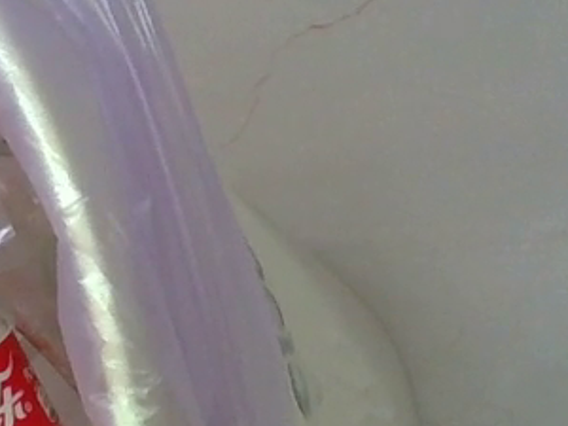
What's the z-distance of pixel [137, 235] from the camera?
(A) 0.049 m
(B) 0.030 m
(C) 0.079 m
(C) 0.079 m
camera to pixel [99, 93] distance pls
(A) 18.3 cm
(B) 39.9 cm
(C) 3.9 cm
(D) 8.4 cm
(D) 8.4 cm
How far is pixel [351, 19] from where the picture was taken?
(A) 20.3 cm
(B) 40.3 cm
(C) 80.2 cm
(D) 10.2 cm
(B) 40.3 cm
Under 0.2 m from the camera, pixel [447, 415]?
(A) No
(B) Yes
(A) No
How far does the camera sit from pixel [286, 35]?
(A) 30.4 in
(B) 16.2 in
(B) 16.2 in
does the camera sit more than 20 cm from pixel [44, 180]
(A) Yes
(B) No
(B) No
